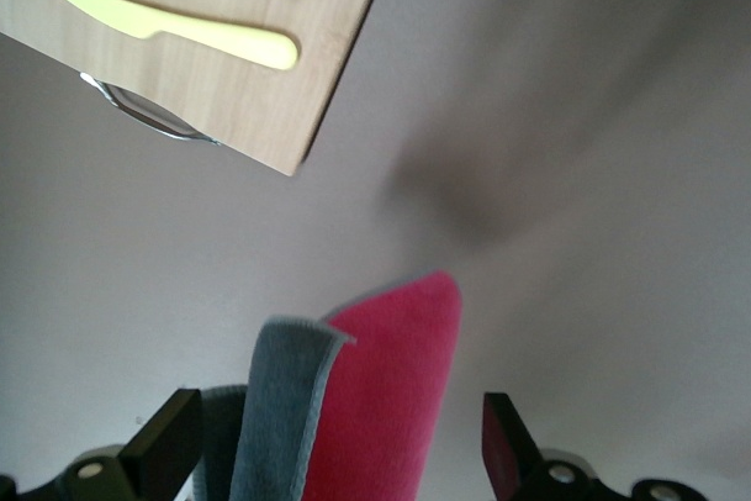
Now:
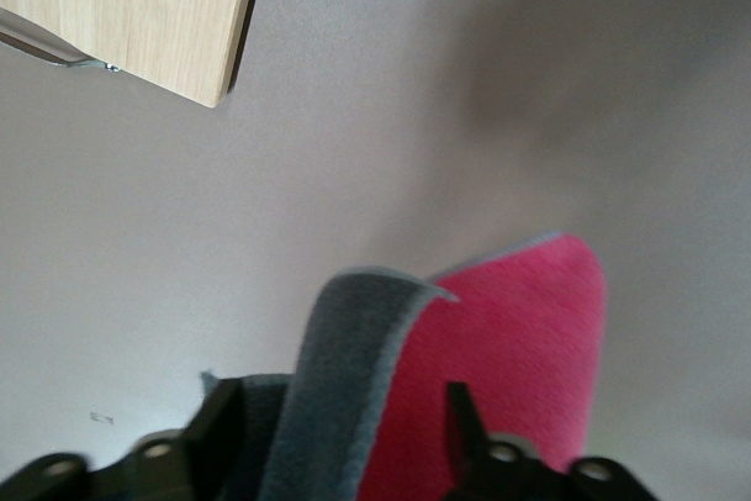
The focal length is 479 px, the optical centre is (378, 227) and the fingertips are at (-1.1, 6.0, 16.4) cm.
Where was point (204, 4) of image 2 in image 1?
[295, 105]
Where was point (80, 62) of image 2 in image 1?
[192, 136]
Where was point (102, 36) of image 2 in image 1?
[214, 120]
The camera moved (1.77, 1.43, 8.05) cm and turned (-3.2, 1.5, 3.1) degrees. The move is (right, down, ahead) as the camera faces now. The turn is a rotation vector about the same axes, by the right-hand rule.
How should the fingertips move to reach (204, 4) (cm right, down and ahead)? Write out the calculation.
Match in image 1: (295, 105)
Lens distortion: small
Without the rotation = (295, 105) rotated by (3.2, -1.5, -3.1) degrees = (273, 81)
Disparity in y = 81 - 4 = 77 px
Pixels from centre = 81 - 227 = -146 px
Depth = (focal length * move down - pixels from centre * move ahead) / disparity = (479 * 1.43 - (-146) * 8.05) / 77 = (684.97 - (-1175.3)) / 77 = 1860.27 / 77 = 24.2 cm
Right of the camera: about -8.9 cm
Down from the camera: about -11.4 cm
Offset = (right, down, depth) - fingertips = (-8.9, -11.4, 24.2) - (-1.1, 6.0, 16.4) = (-7.8, -17.4, 7.8) cm
If I closed now, would that point be between the fingertips? no
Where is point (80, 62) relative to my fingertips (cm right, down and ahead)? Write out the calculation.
Match in image 1: (192, 136)
Lens distortion: small
Without the rotation = (192, 136) rotated by (3.2, -1.5, -3.1) degrees = (170, 118)
Disparity in x = 170 - 80 = 90 px
Pixels from centre = 170 - 378 = -208 px
Depth = (focal length * move right - pixels from centre * move ahead) / disparity = (479 * 1.77 - (-208) * 8.05) / 90 = (847.83 - (-1674.4)) / 90 = 2522.23 / 90 = 28.0 cm
Right of the camera: about -17.6 cm
Down from the camera: about -9.8 cm
Offset = (right, down, depth) - fingertips = (-17.6, -9.8, 28.0) - (-1.1, 6.0, 16.4) = (-16.5, -15.8, 11.6) cm
If I closed now, would that point be between the fingertips? no
